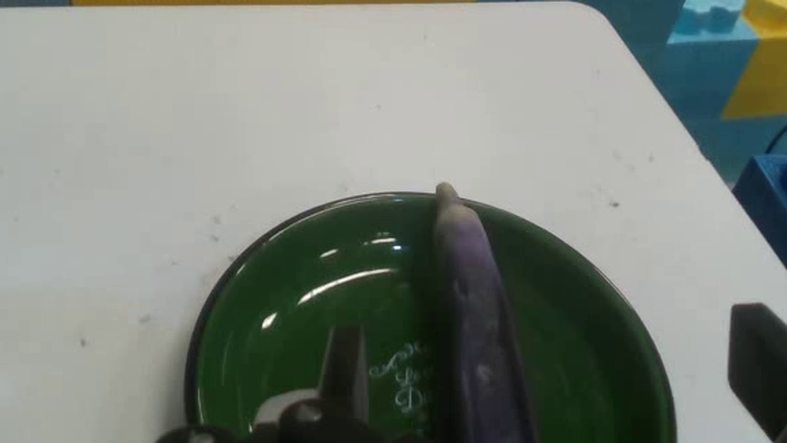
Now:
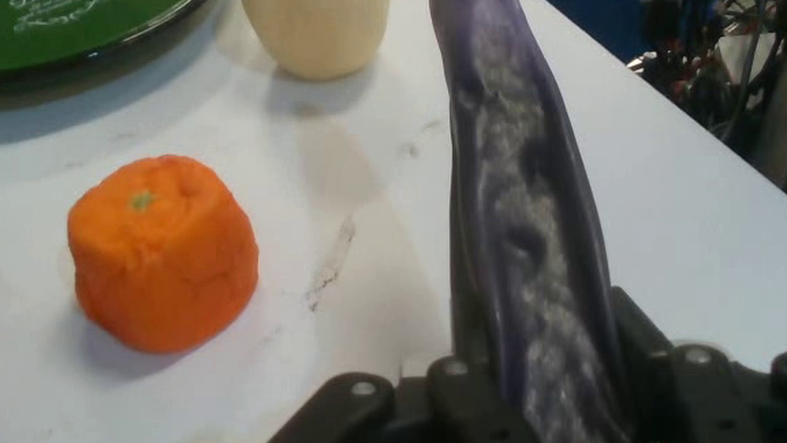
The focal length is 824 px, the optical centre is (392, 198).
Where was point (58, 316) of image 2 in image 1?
out of view
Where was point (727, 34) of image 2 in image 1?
out of view
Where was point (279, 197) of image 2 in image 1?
out of view
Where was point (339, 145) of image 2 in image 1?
out of view
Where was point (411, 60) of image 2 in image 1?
out of view
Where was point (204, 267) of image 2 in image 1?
out of view
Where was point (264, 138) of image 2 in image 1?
out of view
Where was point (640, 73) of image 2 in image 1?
out of view
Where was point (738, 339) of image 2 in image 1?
out of view
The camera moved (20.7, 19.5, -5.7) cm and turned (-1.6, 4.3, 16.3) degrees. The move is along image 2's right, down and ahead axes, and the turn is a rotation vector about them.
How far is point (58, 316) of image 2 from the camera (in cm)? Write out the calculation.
Match in image 1: out of view, so can't triangulate
Depth ~ 31.1 cm
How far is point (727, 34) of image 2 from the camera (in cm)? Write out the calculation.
Match in image 1: out of view, so can't triangulate
Depth ~ 80.2 cm
